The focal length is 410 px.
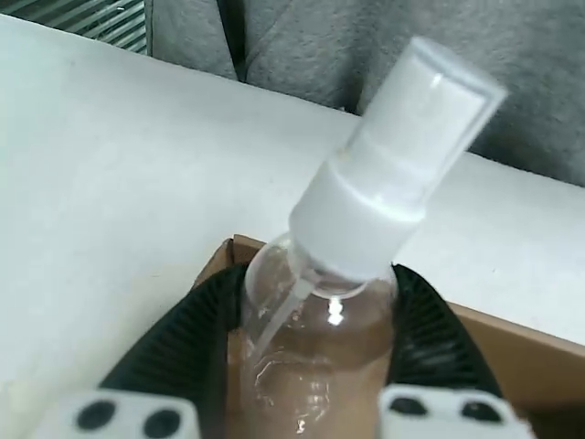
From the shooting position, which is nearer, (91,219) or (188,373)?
(188,373)

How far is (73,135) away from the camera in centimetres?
27.5

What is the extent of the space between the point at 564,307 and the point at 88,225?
27.3cm

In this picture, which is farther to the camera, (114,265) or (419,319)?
(114,265)

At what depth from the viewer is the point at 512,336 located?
17.4 cm

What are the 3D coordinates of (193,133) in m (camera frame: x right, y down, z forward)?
(-0.076, -0.062, 0.293)

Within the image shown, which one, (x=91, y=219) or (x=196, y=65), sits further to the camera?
(x=196, y=65)

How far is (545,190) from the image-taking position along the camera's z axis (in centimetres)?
29.2

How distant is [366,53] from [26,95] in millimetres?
249

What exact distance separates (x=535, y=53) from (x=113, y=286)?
11.38 inches

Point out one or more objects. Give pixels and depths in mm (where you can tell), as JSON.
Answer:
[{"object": "cardboard box", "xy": [521, 343], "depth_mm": 176}, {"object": "clear bottle", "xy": [315, 358]}]

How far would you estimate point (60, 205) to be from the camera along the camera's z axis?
0.237m

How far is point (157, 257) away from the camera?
8.71 inches

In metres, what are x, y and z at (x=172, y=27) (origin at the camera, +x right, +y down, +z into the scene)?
(-0.113, -0.170, 0.367)

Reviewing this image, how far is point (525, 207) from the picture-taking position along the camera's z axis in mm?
280

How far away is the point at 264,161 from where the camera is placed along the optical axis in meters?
0.280

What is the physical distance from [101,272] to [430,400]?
7.28 inches

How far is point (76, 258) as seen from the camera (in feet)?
0.710
